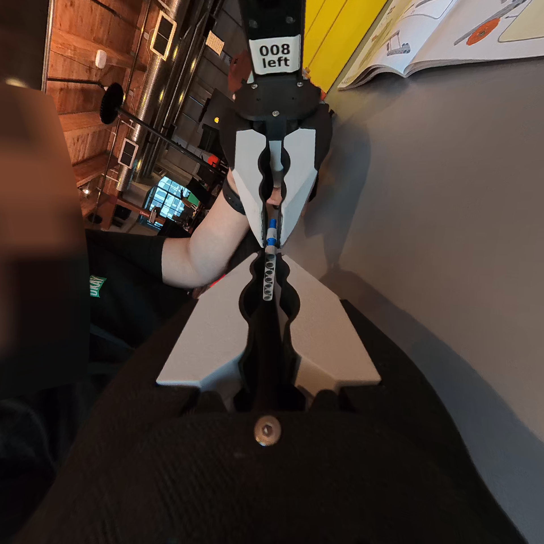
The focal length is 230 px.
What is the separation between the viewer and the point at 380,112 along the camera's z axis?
222 millimetres

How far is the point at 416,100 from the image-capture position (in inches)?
7.17

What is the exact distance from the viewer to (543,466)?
2.60 inches

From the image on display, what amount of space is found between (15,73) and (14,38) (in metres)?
0.259

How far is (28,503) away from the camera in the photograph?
21.7 cm

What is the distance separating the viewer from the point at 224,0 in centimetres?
482.1

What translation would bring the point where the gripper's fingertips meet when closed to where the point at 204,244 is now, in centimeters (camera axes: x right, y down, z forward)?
(-11.3, -3.3, 23.6)

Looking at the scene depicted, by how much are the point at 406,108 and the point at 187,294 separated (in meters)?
0.420

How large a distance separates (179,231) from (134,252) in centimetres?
236.1

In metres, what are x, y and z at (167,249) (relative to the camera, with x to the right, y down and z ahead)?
(-0.193, -0.042, 0.420)

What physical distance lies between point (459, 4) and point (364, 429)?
29.3 cm

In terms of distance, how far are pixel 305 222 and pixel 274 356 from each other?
151 millimetres

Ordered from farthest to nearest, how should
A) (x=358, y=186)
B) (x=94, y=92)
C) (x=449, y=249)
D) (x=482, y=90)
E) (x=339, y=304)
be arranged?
(x=94, y=92), (x=358, y=186), (x=482, y=90), (x=449, y=249), (x=339, y=304)

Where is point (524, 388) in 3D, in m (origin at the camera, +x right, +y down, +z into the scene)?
(0.083, 0.038, 0.075)

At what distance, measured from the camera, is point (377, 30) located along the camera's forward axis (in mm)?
310

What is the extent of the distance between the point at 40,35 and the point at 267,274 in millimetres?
3344

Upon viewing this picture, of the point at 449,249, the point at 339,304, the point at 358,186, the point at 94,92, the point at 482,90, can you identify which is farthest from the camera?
the point at 94,92

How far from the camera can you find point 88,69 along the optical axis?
13.936 ft

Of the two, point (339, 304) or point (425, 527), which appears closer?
point (425, 527)

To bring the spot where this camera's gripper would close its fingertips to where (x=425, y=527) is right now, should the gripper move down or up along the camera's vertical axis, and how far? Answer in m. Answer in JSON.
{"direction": "down", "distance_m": 0.056}

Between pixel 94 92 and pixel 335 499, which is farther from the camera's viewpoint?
pixel 94 92

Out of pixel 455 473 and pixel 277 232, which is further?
pixel 277 232

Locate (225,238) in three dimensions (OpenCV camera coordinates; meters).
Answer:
(-0.075, -0.055, 0.374)

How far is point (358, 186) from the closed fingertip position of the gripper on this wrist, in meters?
0.112

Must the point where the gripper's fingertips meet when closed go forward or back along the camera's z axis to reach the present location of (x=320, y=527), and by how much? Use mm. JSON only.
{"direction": "back", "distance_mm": 115}

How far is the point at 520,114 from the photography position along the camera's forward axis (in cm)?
11.1

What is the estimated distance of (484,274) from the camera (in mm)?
97
